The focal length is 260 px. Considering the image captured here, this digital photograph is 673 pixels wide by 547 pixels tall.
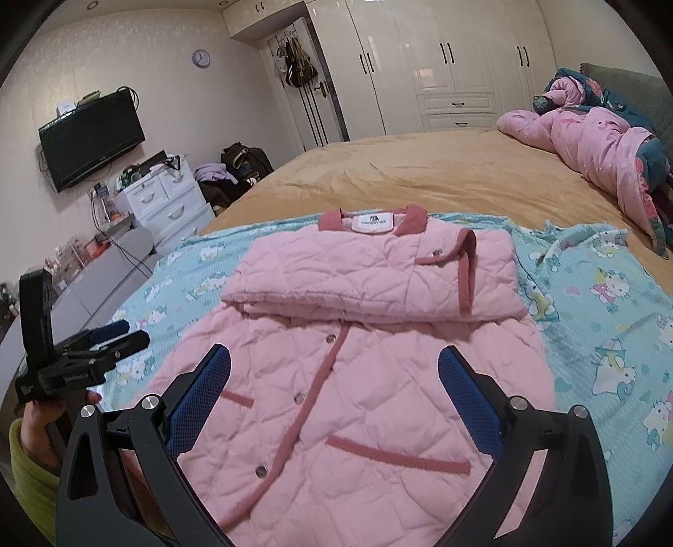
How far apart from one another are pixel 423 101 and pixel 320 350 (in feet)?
8.396

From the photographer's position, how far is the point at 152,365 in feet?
1.287

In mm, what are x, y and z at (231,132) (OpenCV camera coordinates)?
(-1070, -1483, 2210)

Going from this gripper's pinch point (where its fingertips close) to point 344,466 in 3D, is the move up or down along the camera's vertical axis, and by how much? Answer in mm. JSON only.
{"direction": "down", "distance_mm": 138}

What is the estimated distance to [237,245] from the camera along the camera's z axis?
698 millimetres

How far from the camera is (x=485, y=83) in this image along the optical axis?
159.0 centimetres

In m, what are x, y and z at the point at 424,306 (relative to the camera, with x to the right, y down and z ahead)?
(0.104, 0.035, 0.288)

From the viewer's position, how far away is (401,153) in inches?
42.54

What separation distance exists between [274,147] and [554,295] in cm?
325.2

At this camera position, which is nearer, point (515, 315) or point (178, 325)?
point (515, 315)

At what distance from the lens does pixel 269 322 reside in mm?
391

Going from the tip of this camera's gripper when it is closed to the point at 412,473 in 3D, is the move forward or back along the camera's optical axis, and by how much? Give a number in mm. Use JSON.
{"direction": "forward", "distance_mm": 42}

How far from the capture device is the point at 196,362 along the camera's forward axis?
34.3 centimetres

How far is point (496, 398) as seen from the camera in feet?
0.223

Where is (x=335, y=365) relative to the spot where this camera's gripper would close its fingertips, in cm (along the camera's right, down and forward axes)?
(-0.1, 7.0, 17.1)

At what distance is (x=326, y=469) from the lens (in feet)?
0.627

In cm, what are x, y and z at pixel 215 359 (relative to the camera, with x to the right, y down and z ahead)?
(-5.0, 3.5, 9.6)

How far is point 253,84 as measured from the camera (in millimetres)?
2364

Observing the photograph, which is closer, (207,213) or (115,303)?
(115,303)

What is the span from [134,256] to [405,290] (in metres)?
1.461

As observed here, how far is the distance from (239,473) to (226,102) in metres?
2.938

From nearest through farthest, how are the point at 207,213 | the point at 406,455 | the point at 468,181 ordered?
the point at 406,455 < the point at 468,181 < the point at 207,213

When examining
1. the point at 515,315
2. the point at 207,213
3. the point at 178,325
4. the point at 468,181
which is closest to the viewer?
the point at 515,315

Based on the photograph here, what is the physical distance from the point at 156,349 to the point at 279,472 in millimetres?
397

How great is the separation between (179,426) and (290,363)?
0.263 meters

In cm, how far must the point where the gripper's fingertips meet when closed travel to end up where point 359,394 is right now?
15.7

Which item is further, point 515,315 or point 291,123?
point 291,123
